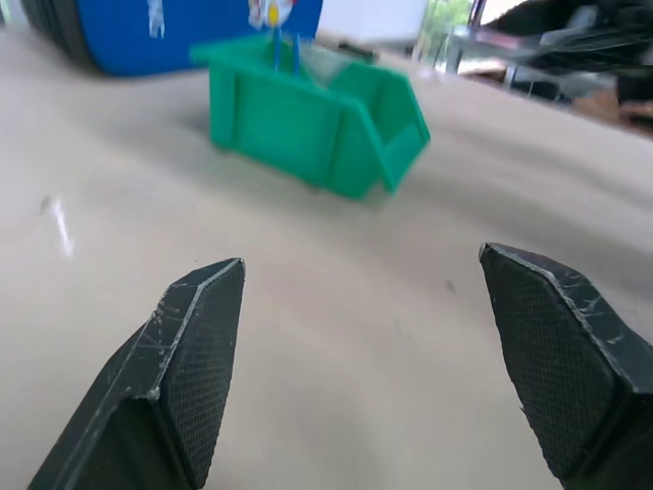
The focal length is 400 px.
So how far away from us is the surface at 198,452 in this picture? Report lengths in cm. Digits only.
6.8
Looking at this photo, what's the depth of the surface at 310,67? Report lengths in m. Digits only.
0.362
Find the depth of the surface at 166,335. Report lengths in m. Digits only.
0.065
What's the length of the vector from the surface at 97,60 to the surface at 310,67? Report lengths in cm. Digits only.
22.0
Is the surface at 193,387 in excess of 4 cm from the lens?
Yes
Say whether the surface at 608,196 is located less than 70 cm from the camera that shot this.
Yes
